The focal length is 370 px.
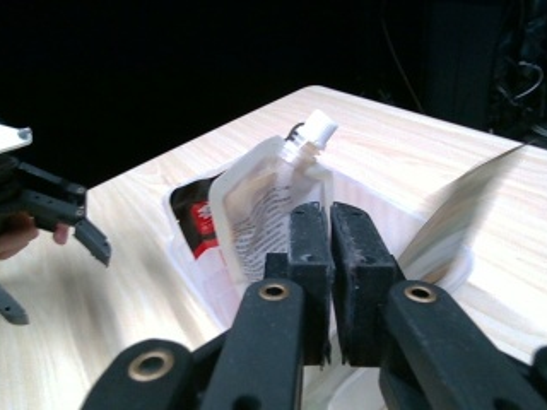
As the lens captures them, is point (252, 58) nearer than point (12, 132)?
No

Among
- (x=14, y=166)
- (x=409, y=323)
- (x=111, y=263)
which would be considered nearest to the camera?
(x=409, y=323)

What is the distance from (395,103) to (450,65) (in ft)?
0.88

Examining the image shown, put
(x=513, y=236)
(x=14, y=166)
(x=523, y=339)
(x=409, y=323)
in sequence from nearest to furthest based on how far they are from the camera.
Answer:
(x=409, y=323)
(x=523, y=339)
(x=14, y=166)
(x=513, y=236)

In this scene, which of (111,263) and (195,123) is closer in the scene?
(111,263)

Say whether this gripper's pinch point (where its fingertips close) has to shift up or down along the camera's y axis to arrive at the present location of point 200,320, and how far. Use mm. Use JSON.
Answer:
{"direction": "down", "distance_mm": 97}

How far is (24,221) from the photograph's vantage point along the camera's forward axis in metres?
0.34

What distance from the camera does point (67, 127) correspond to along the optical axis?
0.97 meters

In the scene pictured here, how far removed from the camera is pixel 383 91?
4.956ft

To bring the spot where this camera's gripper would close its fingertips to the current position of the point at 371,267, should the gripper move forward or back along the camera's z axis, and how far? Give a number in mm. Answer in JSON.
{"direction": "back", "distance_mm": 40}

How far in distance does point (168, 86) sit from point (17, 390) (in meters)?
0.90

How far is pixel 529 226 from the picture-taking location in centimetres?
33.9

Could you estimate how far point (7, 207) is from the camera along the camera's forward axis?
0.30m

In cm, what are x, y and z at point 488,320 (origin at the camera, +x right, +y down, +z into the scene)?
(16.4, 8.8, 27.6)

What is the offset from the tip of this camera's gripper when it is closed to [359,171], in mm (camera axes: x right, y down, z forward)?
(95, -48, 350)

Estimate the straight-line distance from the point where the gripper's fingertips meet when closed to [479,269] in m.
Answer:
0.27

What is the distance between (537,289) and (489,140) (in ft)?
0.77

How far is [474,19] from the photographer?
1.15m

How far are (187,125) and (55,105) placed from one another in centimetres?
34.4

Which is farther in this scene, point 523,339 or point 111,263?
point 111,263

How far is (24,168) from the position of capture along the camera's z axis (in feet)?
1.03

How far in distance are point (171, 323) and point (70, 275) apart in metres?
0.16

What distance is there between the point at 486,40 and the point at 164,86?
1008 millimetres

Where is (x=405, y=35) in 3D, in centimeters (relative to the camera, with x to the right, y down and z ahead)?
(49.0, -62.9, 134.8)

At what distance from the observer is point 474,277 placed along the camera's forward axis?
1.011 ft

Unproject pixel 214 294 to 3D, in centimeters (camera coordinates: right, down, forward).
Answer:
(-4.5, 6.9, 28.7)

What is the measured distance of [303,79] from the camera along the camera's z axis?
1.33 metres
